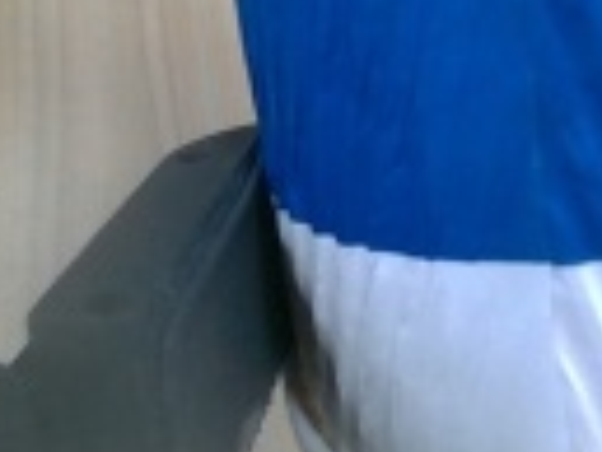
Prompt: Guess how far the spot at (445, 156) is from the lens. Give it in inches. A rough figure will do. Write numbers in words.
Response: three inches

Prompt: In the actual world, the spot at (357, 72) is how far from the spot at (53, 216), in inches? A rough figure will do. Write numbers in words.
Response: six inches

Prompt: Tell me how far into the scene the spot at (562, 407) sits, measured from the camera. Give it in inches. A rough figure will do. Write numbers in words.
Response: three inches

